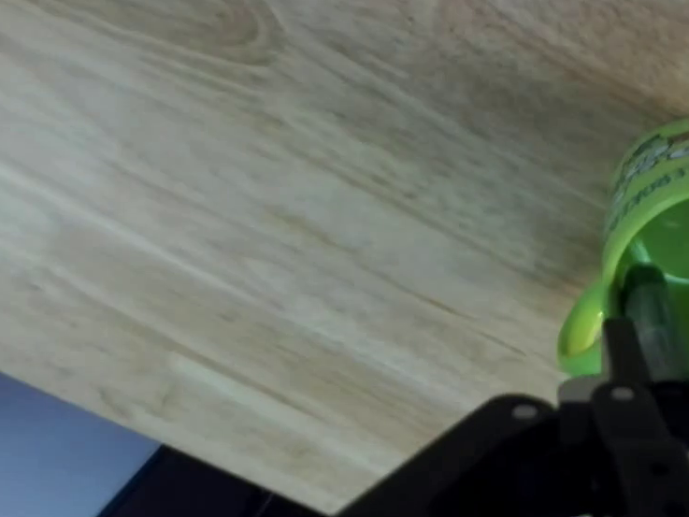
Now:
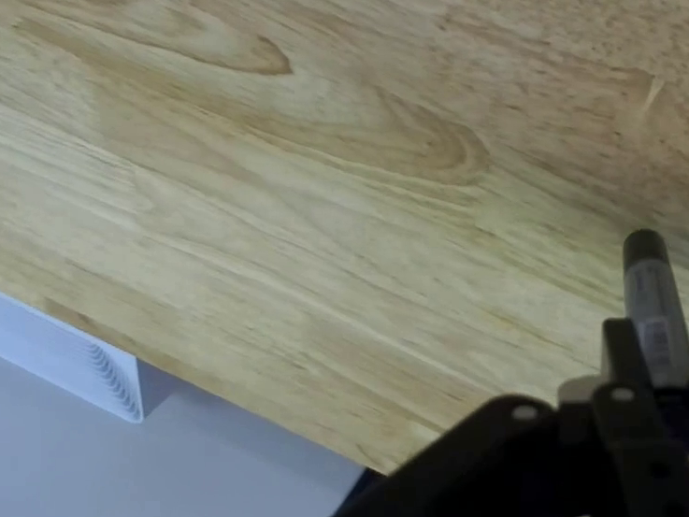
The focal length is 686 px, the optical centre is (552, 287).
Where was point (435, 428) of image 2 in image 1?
[199, 360]
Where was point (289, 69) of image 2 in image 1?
out of view
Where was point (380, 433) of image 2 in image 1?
[131, 371]
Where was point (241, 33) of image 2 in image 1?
out of view
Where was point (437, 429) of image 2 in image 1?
[205, 362]
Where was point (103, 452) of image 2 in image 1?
out of view
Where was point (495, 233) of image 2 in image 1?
[284, 120]
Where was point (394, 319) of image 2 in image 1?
[161, 222]
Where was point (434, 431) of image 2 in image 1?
[199, 364]
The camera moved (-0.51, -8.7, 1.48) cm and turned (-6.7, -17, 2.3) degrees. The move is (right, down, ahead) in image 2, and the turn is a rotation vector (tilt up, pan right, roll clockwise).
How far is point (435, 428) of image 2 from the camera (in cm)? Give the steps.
Match in image 1: (199, 360)
Lens distortion: small
Corrected for the turn = (199, 360) rotated by (6.7, 17, -2.3) degrees = (431, 285)
Parallax in y = 285 - 428 = -143 px
Pixels from centre = 285 - 287 = -2 px
Depth = (focal length * move down - pixels from centre * move ahead) / parallax = (686 * (-8.7) - (-2) * 1.48) / (-143) = (-5968.2 - (-2.96)) / (-143) = -5965.24 / (-143) = 41.7 cm
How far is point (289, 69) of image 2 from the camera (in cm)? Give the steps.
Match in image 1: out of view, so can't triangulate
Depth ≈ 29.6 cm
